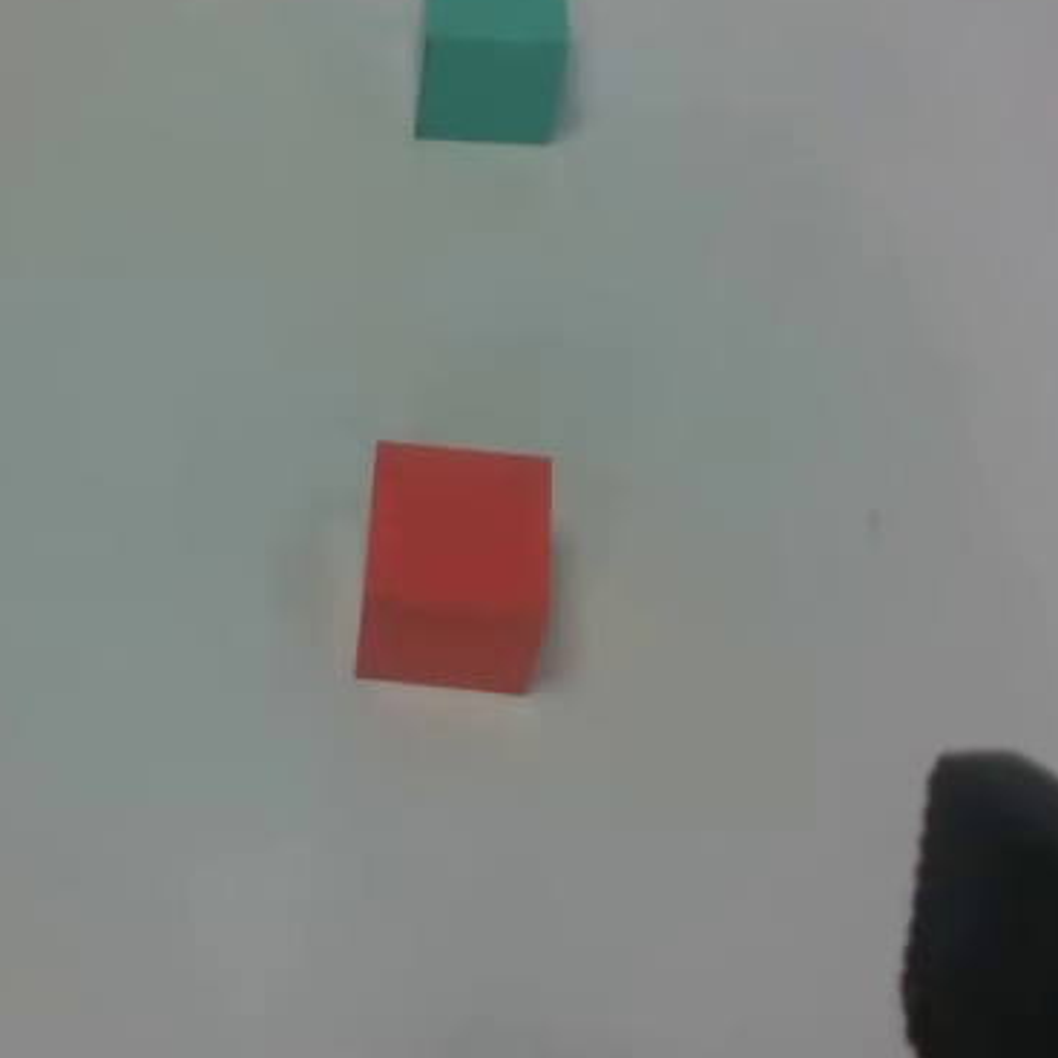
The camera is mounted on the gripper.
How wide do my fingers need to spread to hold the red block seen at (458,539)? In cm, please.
3.9 centimetres
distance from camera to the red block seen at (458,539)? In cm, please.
38.0 centimetres
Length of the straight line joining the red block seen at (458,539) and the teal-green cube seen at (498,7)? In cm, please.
18.7 centimetres
